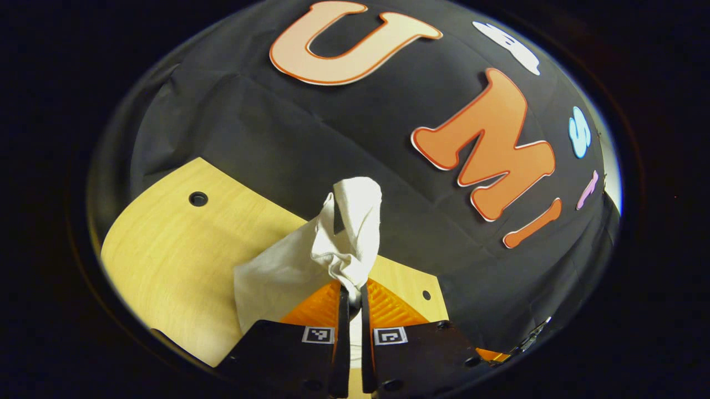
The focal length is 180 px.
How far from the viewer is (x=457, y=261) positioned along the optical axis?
2.104ft

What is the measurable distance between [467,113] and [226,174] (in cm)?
71.4

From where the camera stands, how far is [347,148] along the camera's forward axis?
393 millimetres

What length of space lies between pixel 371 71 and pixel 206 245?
1.850 feet

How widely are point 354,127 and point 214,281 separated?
1.624 ft

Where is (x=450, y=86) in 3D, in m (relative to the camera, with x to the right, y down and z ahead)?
(0.191, -0.261, 0.241)

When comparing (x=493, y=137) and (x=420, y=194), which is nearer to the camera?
(x=493, y=137)

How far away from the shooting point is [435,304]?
25.20 inches

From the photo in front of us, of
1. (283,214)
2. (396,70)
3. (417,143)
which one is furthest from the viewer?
(283,214)

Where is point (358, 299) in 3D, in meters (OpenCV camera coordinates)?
(0.002, 0.075, 0.104)

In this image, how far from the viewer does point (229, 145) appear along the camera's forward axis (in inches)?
15.98

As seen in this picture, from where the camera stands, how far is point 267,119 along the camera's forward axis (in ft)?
1.17

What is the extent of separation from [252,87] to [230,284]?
0.53 meters

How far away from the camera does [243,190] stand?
0.50 m

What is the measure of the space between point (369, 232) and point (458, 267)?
803mm

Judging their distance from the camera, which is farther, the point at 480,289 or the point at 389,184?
the point at 480,289

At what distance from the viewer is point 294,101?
323 millimetres

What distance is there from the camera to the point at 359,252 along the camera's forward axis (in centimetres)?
12.5

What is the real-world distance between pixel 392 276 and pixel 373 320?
0.65 metres

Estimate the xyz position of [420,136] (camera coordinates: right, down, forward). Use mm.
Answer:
(137, -156, 331)

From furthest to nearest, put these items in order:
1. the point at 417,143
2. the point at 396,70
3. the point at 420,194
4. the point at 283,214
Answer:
the point at 283,214
the point at 420,194
the point at 417,143
the point at 396,70

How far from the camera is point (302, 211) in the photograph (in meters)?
0.57

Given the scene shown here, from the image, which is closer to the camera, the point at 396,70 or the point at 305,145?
the point at 396,70
